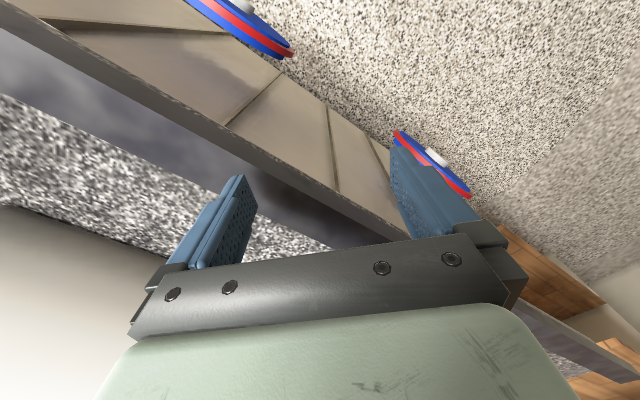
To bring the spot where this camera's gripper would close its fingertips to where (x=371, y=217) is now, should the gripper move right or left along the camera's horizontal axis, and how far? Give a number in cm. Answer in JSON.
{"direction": "right", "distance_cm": 5.3}

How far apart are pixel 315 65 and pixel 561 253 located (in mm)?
2405

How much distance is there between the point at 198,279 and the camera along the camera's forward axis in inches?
2.71

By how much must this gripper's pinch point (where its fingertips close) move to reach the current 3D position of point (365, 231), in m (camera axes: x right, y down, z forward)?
(0.043, 0.043, 0.055)

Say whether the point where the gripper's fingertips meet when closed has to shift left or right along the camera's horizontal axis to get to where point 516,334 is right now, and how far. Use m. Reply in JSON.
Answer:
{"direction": "right", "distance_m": 0.038}

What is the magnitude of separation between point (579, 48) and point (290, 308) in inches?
66.85

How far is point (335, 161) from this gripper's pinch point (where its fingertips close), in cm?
43.4

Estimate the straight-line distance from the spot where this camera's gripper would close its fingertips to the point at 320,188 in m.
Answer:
0.052

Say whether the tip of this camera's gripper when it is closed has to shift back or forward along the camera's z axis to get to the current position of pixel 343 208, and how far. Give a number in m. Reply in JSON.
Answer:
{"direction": "forward", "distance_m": 0.051}

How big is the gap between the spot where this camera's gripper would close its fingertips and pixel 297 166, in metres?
0.319

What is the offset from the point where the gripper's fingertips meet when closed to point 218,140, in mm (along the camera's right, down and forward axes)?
(-73, -29, 11)

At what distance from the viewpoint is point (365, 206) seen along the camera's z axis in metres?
0.524

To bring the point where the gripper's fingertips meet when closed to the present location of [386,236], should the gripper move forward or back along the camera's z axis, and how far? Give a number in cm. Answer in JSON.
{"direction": "forward", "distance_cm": 6.2}

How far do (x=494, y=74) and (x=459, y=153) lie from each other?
0.409 m

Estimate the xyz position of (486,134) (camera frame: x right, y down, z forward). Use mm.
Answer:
(932, -366, 1256)

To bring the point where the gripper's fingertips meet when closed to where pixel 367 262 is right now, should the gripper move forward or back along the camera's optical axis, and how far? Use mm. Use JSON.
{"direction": "back", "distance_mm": 91}

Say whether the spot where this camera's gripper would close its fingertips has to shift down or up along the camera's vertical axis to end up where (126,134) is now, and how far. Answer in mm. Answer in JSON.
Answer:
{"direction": "up", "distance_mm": 31}

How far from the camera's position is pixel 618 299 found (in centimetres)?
191.4

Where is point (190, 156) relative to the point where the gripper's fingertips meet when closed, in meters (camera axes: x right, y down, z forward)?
(-0.093, -0.018, 0.010)

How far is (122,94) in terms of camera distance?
0.454 feet
